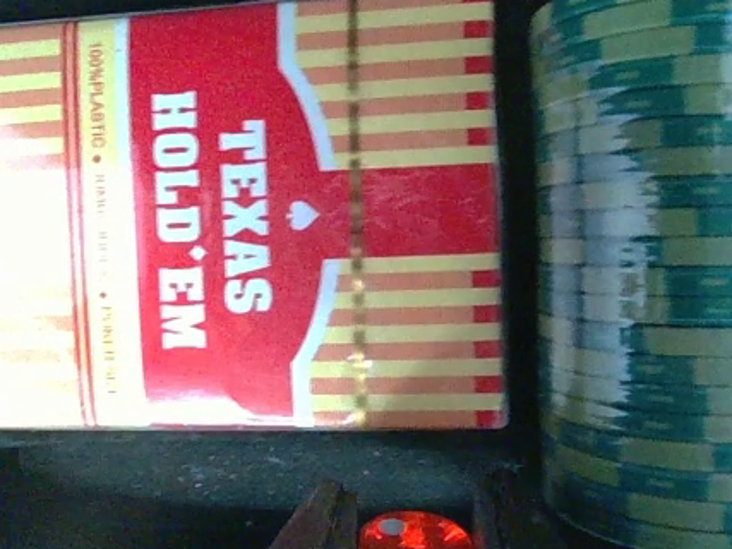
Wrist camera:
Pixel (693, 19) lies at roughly 0.074 m from the camera.
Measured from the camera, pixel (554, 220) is 0.090 m away.
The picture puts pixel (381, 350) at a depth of 0.099 m.
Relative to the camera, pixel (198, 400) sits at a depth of 0.105 m.
